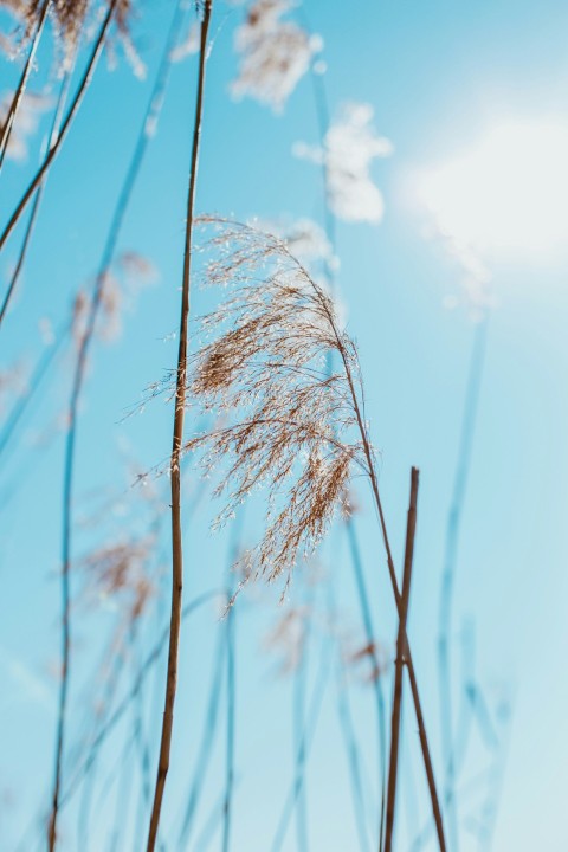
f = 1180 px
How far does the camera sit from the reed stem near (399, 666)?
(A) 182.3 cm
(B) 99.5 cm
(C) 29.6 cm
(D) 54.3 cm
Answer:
B
